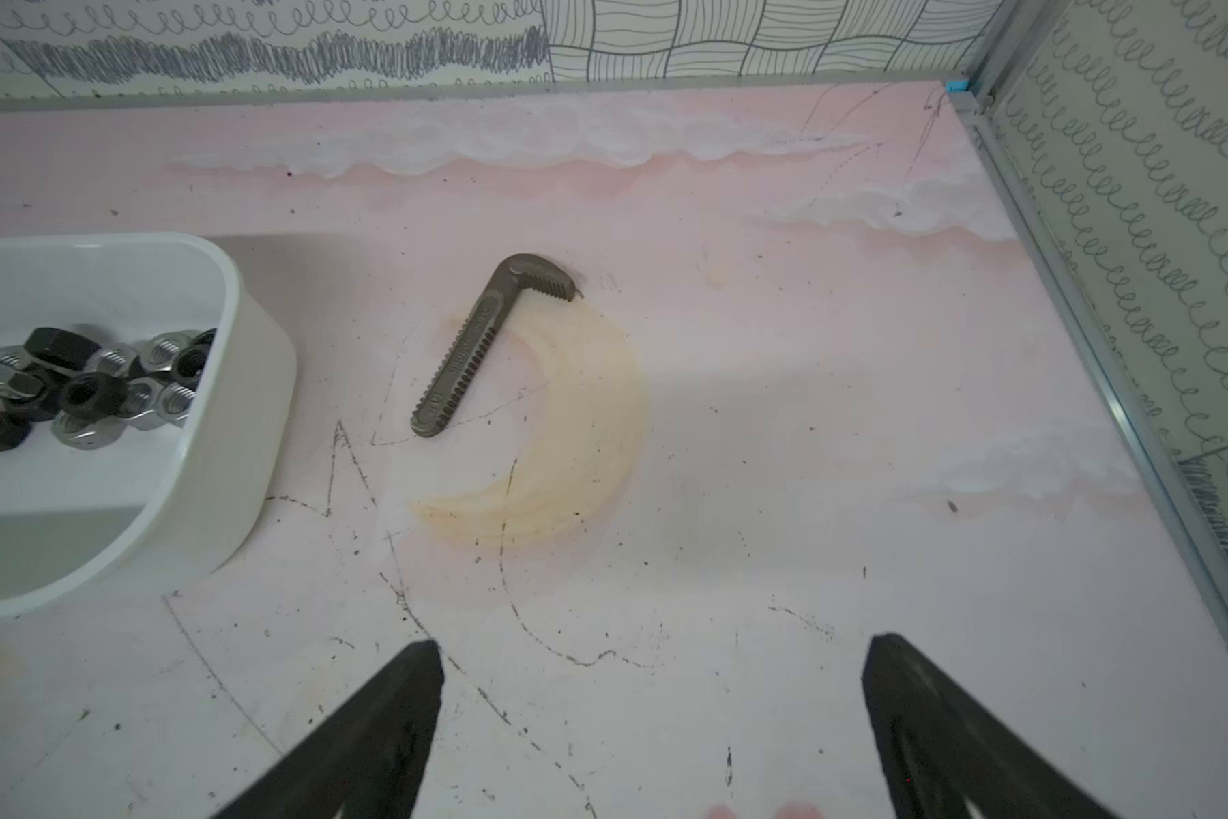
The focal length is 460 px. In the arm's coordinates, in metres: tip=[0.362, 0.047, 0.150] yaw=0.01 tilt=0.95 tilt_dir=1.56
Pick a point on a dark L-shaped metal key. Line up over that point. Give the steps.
Dark L-shaped metal key: at (476, 341)
Going straight down, the gripper lands at: (642, 665)
Offset right in the image ≈ -0.099 m
Offset up in the image ≈ 0.155 m
Image right, in the arm's axes = (cos(yaw), sin(yaw)) = (cos(0.01), sin(0.01)) = (1.000, 0.010)
Image up, in the arm's axes = (-sin(yaw), cos(yaw)) = (-0.010, 1.000)
Move = offset right × image right + offset up × image up = -0.099 × (1.000, 0.010) + 0.155 × (-0.010, 1.000) = (-0.101, 0.154) m
Goal = tip + move = (0.362, 0.047) + (-0.101, 0.154) = (0.261, 0.201) m
Distance to move = √((-0.101)² + 0.154²) = 0.184 m
Already lined up (within 0.02 m)? 0.184 ≥ 0.02, so no
